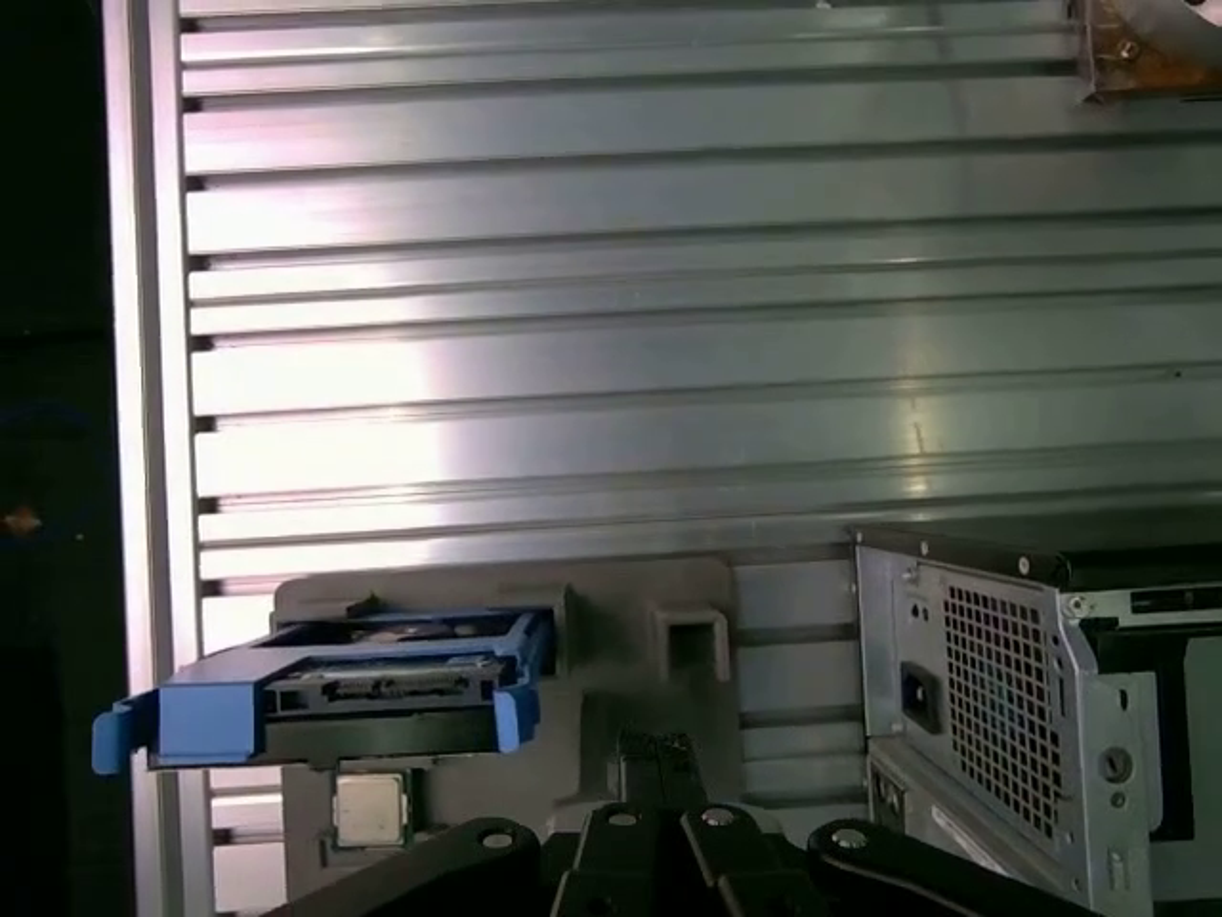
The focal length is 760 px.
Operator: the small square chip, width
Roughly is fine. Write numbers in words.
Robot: Three centimetres
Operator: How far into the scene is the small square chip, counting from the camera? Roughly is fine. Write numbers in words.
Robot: Thirty-four centimetres
